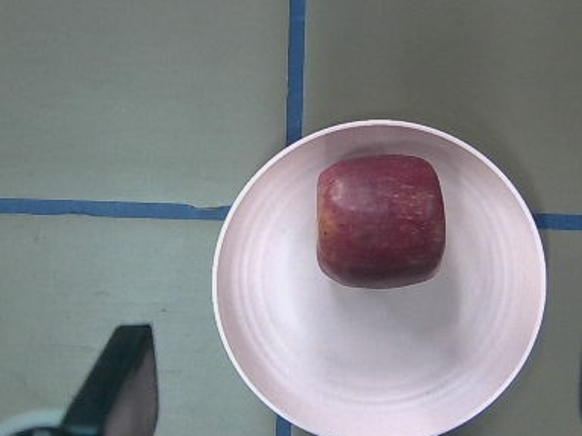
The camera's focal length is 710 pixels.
* **viewer distance to point (x=337, y=223):** 365 mm
* **point (x=402, y=208)/point (x=47, y=388) closer to camera:** point (x=402, y=208)
* **point (x=525, y=193) depth value:** 435 mm
